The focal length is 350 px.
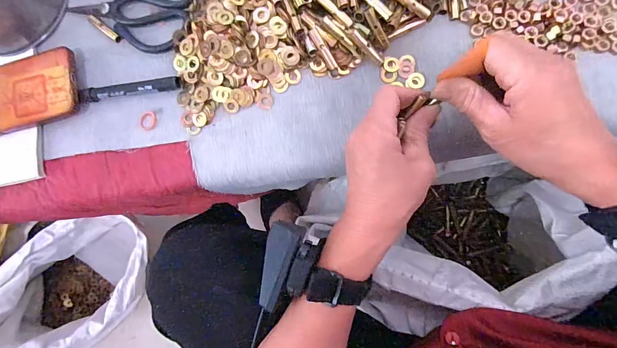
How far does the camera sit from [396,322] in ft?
1.339

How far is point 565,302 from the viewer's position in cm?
34.3

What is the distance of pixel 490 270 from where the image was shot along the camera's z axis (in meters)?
0.583

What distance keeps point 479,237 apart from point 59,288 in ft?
2.819

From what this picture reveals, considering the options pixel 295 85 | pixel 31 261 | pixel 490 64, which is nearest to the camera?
pixel 490 64

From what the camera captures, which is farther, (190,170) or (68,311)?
(68,311)

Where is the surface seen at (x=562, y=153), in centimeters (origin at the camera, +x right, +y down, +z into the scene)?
(17.3, -1.4, 24.1)

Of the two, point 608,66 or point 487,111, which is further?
point 608,66

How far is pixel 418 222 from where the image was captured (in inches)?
23.56

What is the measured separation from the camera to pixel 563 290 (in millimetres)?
343

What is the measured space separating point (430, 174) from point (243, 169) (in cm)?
18.7

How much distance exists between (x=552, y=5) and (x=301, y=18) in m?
0.239

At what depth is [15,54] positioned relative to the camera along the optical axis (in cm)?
41.7

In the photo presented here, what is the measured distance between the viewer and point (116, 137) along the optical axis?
38.0 centimetres

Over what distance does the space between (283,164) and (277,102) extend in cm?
6.5

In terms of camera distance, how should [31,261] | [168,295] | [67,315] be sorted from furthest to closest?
1. [67,315]
2. [31,261]
3. [168,295]

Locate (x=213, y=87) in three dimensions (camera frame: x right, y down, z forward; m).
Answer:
(-0.098, -0.090, 0.366)

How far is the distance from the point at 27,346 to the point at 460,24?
0.713 meters

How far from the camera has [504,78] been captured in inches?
9.85

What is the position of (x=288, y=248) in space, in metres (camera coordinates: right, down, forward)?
(-0.016, 0.060, 0.287)

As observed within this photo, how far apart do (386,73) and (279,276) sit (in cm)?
22.4

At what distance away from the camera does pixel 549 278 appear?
0.347m

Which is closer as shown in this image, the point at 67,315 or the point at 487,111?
the point at 487,111
